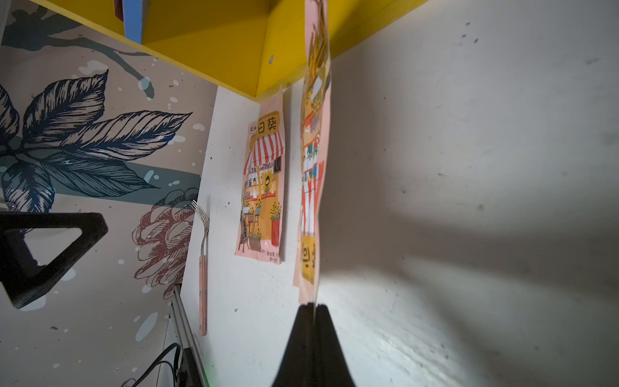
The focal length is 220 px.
range delta the surface at (173, 274) minus the surface at (423, 62) ... 43.0 centimeters
the surface at (152, 235) z-depth ... 52.0 centimeters
3D distance between the surface at (152, 235) and the surface at (423, 62) ... 61.7 centimeters
camera depth of the surface at (253, 269) ... 24.6 centimeters
the surface at (422, 316) depth estimate ... 10.7 centimeters
the surface at (253, 269) to the surface at (131, 213) dist ... 42.5 centimeters
the surface at (131, 213) depth from viewpoint ... 49.3 centimeters
